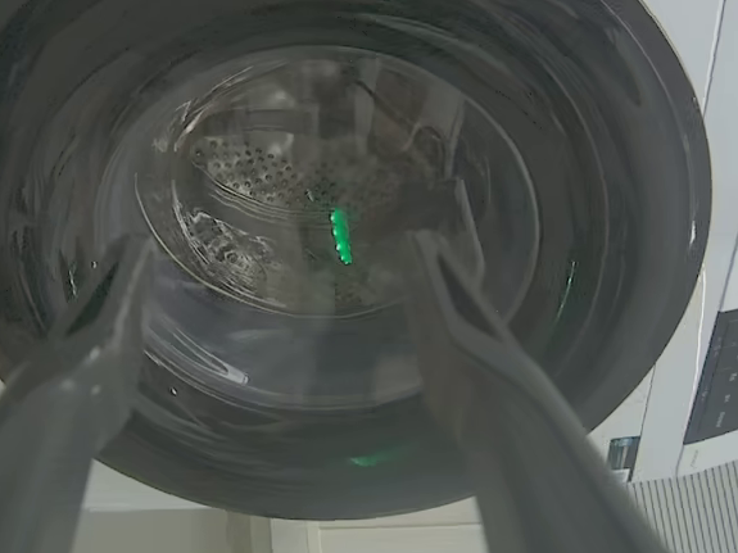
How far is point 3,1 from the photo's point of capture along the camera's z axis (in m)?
0.312

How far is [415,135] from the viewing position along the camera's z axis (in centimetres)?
43.0

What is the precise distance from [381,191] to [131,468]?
1.004 feet

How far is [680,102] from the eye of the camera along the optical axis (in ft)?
1.235

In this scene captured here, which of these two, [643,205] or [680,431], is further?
[680,431]

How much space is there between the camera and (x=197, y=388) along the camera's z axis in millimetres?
516

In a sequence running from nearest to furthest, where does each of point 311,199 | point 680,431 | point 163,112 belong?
point 163,112 → point 311,199 → point 680,431

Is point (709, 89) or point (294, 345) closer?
point (709, 89)

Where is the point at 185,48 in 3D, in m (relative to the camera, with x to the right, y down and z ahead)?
(-0.105, -0.131, 0.343)

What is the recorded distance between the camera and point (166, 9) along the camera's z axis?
32.1 cm

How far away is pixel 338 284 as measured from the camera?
1.729 feet

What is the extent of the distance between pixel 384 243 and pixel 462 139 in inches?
4.56

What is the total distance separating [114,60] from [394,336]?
12.16 inches

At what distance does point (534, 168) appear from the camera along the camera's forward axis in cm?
41.0

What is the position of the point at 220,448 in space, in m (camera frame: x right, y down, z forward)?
(-0.124, 0.143, 0.529)

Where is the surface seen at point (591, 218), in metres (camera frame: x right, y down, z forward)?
(0.142, -0.038, 0.423)

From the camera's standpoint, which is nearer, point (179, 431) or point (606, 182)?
point (606, 182)

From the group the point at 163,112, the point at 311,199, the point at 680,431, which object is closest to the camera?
the point at 163,112

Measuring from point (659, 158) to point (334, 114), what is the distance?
20.6 cm

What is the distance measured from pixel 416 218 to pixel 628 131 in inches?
6.25

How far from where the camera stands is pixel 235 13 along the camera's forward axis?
33.1 cm

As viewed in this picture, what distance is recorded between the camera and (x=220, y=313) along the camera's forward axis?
528 mm

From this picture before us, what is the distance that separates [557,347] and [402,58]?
0.778 ft
